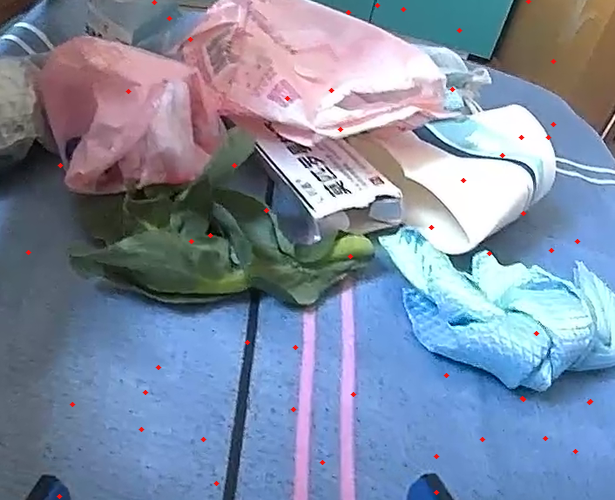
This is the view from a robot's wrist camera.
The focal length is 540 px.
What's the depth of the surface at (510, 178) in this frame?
22.7 centimetres
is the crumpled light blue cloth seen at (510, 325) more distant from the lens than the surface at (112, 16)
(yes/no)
no
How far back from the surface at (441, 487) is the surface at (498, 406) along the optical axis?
8.0 centimetres
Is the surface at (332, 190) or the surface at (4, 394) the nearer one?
the surface at (4, 394)
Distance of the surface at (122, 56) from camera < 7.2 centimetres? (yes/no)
no
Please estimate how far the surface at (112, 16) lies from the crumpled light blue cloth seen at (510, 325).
22.1 centimetres
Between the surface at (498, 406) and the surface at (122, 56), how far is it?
18.7 centimetres
